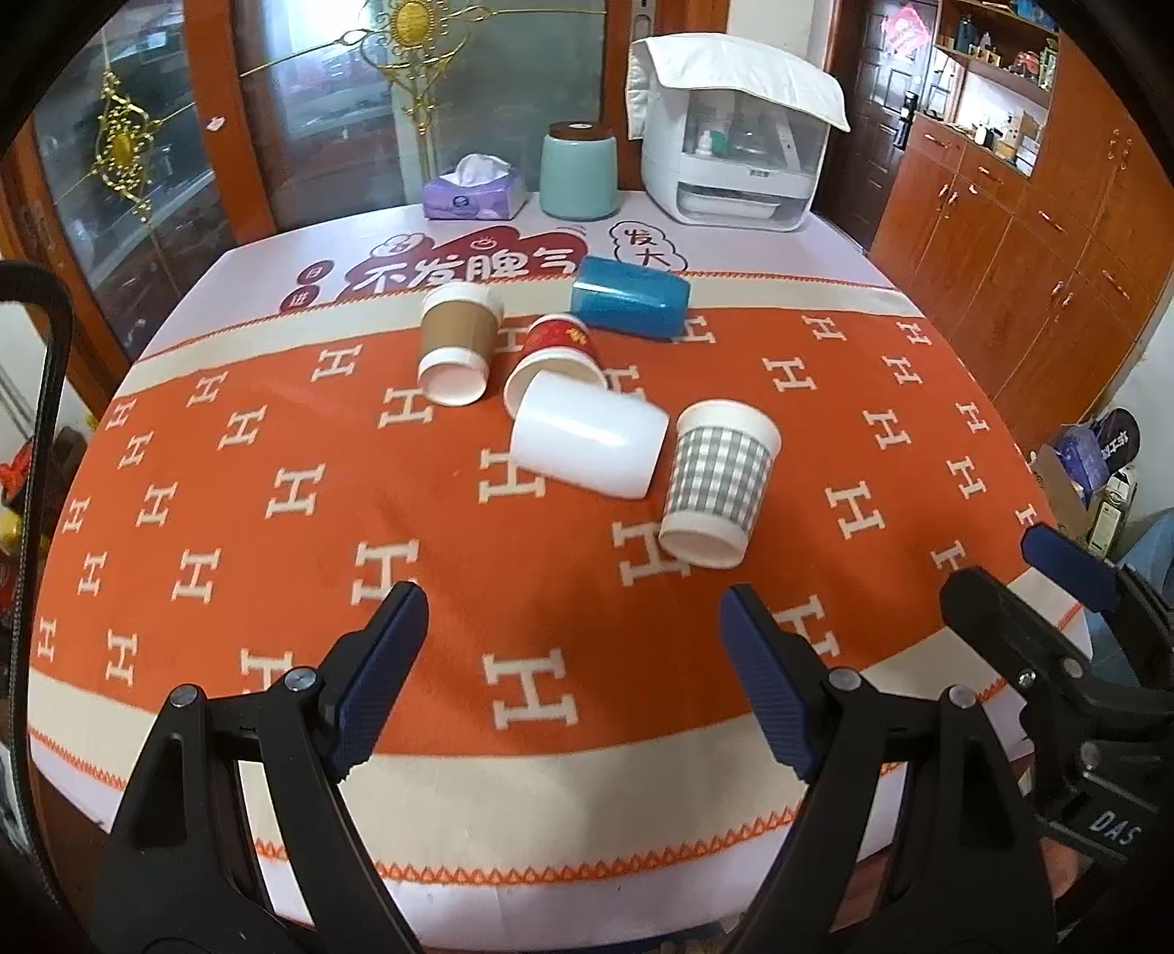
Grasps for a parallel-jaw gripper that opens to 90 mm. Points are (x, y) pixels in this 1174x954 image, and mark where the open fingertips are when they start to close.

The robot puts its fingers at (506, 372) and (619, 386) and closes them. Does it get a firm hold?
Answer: Yes

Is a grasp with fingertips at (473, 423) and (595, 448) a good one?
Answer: No

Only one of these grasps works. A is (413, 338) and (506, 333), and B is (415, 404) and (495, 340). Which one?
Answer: A

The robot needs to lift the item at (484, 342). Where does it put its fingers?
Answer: [[411, 347], [510, 338]]

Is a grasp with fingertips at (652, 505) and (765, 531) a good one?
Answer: Yes

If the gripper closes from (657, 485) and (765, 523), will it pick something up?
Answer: Yes

